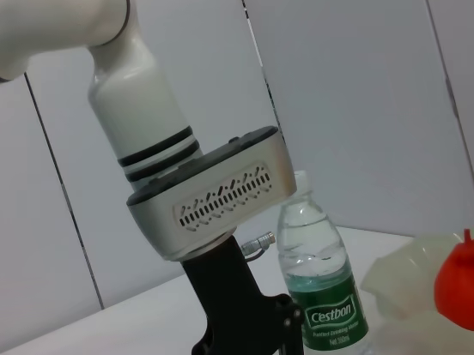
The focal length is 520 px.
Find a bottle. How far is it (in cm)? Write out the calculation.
Pixel: (319, 295)
Edges: (282, 271), (346, 252)
Apparent size = sqrt((346 - 282)^2 + (271 - 252)^2) = 67 px
True size: about 5.8 cm
Distance from the camera = focal length * true size / apparent size = 520 * 5.8 / 67 = 45.0 cm
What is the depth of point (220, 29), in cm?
93.5
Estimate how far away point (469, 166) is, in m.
0.63
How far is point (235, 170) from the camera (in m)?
0.33
